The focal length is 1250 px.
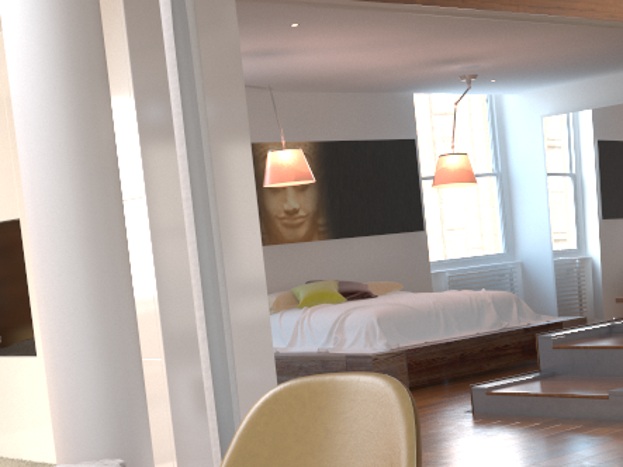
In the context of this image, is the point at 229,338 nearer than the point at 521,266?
Yes

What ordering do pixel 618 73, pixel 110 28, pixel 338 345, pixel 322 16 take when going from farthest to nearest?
pixel 618 73
pixel 338 345
pixel 322 16
pixel 110 28

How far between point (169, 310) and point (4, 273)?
5.39ft

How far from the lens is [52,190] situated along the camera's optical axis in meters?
4.34

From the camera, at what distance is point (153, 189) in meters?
5.76

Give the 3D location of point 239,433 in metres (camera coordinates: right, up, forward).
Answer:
(-0.17, -0.46, 2.90)

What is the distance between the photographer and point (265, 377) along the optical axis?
6.05 metres

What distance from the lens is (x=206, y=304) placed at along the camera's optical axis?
13.2ft

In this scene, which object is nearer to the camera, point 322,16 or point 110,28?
point 110,28

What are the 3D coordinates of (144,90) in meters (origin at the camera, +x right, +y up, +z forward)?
(-0.74, 0.63, 5.77)

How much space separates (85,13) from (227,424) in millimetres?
1479

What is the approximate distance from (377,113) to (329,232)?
1.25 meters

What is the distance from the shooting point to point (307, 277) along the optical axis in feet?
35.3

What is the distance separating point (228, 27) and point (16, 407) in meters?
2.45

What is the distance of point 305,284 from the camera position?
9773 mm

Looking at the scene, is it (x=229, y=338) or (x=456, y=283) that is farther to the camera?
(x=456, y=283)

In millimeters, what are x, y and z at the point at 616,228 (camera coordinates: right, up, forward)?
(2842, 56, 11458)

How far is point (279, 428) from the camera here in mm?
2884

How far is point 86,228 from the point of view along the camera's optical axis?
434cm

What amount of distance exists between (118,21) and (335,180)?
5.36 meters

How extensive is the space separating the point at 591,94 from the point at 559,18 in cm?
426

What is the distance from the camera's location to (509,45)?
914 cm

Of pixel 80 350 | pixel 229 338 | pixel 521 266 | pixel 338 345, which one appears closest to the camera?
pixel 229 338
